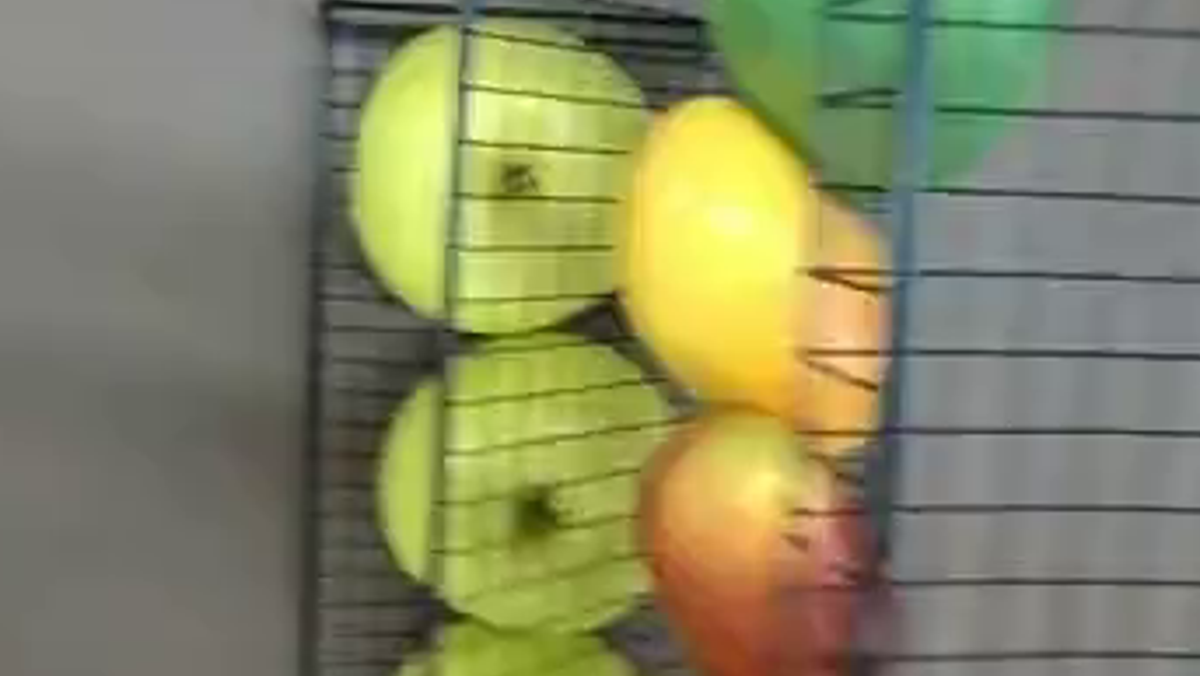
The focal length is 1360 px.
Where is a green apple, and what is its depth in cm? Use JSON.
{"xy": [558, 117], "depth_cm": 44.2}
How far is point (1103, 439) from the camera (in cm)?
57.5
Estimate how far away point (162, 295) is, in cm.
54.1
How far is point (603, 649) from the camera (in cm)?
50.8
